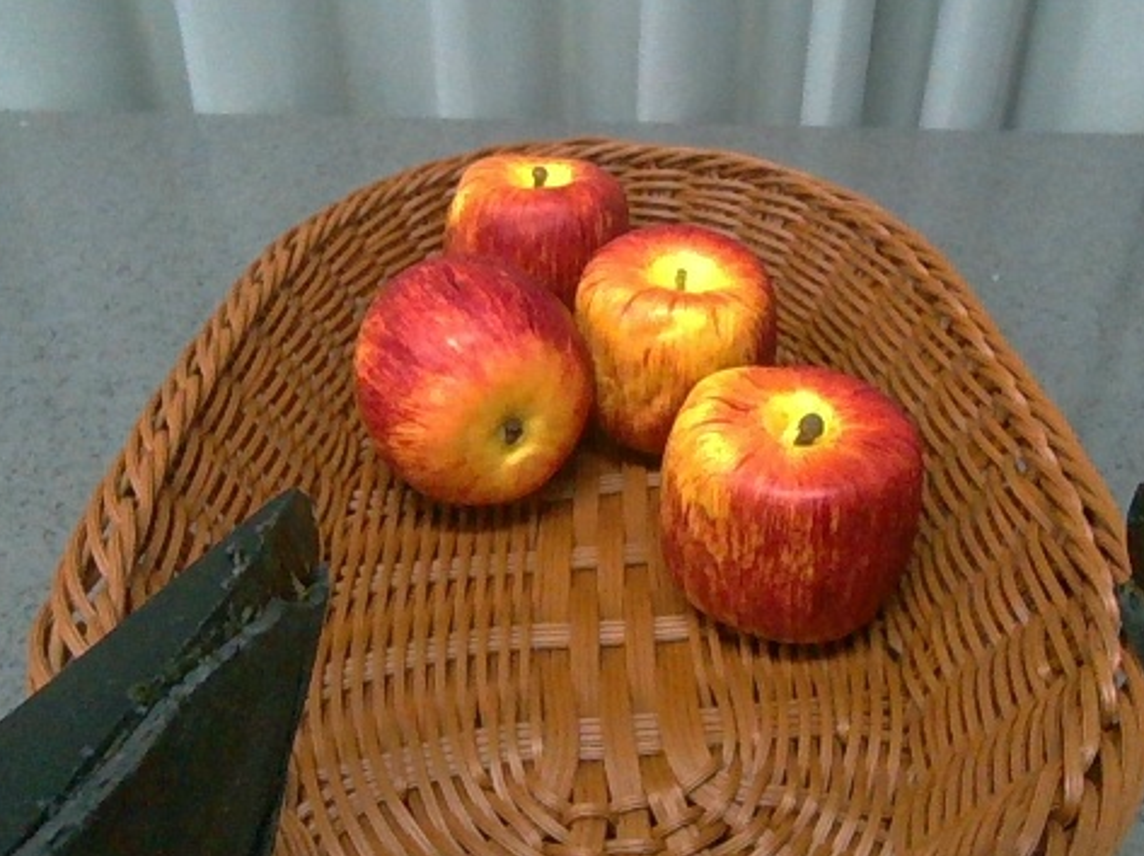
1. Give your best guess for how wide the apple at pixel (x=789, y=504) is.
Maybe 2.6 inches.
